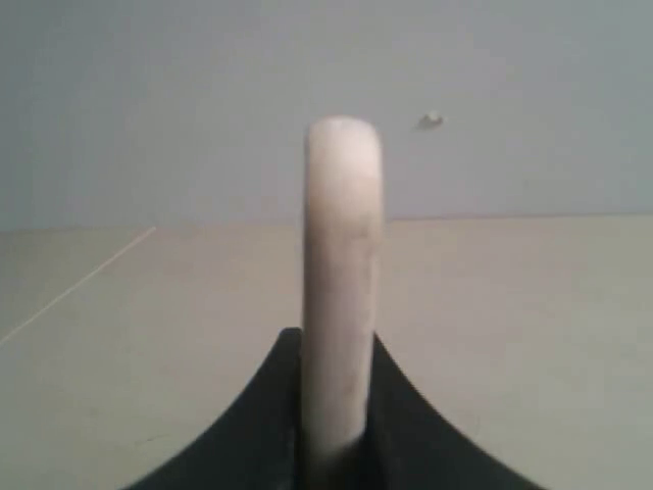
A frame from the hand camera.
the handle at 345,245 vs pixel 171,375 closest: the handle at 345,245
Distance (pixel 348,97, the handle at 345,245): 0.510 metres
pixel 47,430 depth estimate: 0.465 metres
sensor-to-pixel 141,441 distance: 0.417 metres
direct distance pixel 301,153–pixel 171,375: 0.298 metres
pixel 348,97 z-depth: 0.559 metres
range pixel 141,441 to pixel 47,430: 0.114 metres
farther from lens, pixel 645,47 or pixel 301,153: pixel 301,153
